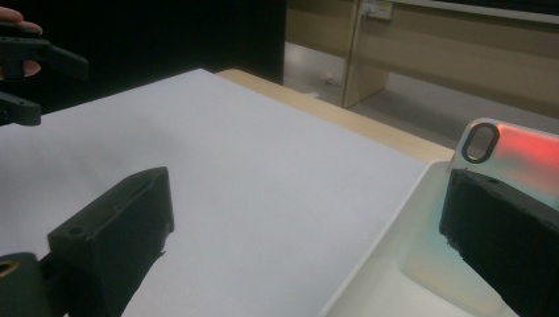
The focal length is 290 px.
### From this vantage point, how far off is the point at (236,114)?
504 millimeters

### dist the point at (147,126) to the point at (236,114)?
148 millimeters

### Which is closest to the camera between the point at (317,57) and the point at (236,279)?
the point at (236,279)

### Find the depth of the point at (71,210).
320 millimeters

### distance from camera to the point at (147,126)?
466 millimeters

